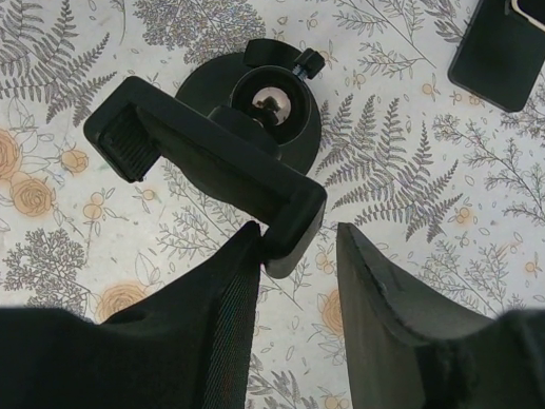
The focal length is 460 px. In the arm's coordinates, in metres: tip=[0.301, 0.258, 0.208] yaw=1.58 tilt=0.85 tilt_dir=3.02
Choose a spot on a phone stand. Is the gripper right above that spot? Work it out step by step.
Phone stand: at (503, 47)
Where the gripper would land: (299, 230)
Gap right in the picture ~ 0.195 m
Gap up in the picture ~ 0.114 m
Picture right, in the arm's axes = (cos(yaw), sin(yaw)) = (cos(1.58), sin(1.58)) = (-0.009, 1.000)
Picture up, in the arm's axes = (-sin(yaw), cos(yaw)) = (-1.000, -0.009)
Move = gap right * picture right + gap up * picture up = 0.195 * (-0.009, 1.000) + 0.114 * (-1.000, -0.009) = (-0.116, 0.194) m
Target = tip + move = (0.301, 0.258) + (-0.116, 0.194) = (0.185, 0.452) m
Distance to move = sqrt((-0.116)**2 + 0.194**2) = 0.226 m
Lined up (within 0.02 m)? 0.226 >= 0.02, so no
